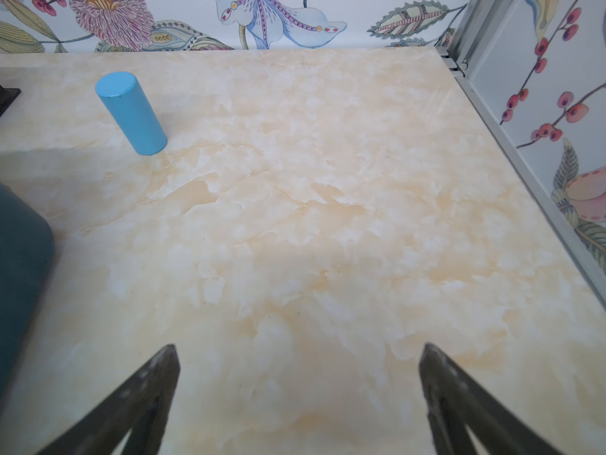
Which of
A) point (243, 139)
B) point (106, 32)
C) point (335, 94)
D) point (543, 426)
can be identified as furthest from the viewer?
point (106, 32)

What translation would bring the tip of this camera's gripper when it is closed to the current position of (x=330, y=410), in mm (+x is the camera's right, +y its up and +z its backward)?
(15, -45, -46)

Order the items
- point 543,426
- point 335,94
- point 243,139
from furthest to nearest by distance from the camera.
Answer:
point 335,94
point 243,139
point 543,426

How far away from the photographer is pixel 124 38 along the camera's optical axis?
32.5 centimetres

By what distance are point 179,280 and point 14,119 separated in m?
0.257

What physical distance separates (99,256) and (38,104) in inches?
8.26

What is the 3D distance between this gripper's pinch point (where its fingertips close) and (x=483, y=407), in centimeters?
5.6

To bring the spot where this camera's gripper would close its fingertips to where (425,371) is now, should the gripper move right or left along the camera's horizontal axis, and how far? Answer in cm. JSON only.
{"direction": "right", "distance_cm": 4.5}

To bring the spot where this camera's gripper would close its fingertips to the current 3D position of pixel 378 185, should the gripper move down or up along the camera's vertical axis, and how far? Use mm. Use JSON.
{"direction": "up", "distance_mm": 83}

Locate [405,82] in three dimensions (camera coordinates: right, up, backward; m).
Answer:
(0.123, 0.163, -0.305)

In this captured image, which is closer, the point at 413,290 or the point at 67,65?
the point at 413,290

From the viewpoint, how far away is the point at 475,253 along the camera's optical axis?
19.4 centimetres

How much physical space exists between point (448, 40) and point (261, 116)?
0.967 feet

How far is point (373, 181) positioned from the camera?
0.737 ft

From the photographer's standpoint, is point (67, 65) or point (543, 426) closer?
point (543, 426)

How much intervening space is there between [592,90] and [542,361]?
0.240 m

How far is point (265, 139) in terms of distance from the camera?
246 mm

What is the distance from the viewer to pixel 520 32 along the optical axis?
0.293m

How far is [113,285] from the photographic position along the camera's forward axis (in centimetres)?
17.2

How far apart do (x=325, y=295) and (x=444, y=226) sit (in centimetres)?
11.1

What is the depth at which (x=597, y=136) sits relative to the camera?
0.767 ft

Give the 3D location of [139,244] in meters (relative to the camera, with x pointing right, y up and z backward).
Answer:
(-0.121, -0.011, -0.187)

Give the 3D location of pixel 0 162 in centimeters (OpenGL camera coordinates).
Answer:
(-26.8, 5.4, -22.2)

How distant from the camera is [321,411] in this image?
0.466ft

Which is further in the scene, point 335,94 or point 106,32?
point 106,32

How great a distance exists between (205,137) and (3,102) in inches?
8.64

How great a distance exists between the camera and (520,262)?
0.628 ft
